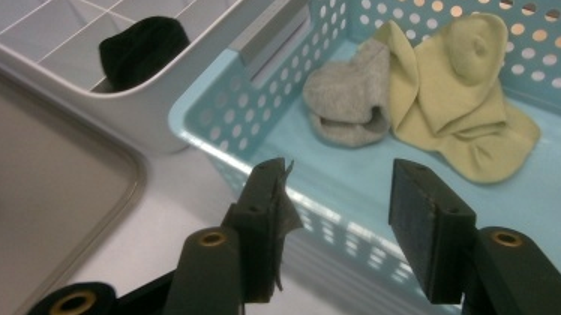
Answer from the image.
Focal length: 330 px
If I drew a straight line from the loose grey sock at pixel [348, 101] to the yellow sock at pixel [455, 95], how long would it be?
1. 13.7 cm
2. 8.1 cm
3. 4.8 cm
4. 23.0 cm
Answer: 2.
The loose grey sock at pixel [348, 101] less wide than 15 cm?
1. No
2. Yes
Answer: 2.
